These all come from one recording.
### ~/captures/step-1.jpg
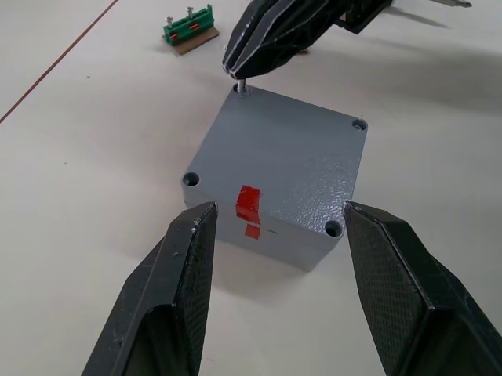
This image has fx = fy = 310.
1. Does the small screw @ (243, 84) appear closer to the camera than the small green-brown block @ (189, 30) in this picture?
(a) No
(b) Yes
b
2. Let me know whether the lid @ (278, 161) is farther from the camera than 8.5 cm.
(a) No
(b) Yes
b
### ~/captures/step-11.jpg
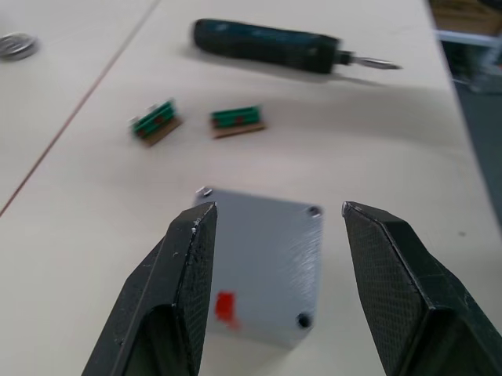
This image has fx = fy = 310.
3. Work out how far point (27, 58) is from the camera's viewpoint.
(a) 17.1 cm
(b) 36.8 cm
b
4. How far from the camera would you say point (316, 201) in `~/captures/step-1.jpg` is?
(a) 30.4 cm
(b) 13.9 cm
b
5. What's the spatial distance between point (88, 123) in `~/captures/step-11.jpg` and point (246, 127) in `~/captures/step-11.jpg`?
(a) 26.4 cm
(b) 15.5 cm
b
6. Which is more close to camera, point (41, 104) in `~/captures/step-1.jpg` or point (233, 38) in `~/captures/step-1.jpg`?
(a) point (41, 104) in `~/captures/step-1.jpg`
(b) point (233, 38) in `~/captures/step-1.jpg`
b
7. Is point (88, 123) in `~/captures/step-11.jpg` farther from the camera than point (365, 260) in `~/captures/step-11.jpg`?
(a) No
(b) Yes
b
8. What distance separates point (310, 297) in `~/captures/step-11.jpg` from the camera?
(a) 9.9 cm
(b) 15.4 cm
b
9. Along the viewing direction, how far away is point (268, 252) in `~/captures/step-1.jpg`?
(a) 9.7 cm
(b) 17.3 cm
b
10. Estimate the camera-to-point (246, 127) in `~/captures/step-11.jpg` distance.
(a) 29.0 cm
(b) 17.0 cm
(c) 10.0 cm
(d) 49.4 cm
a
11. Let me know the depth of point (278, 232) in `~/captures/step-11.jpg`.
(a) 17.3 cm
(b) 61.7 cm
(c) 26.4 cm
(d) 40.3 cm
a
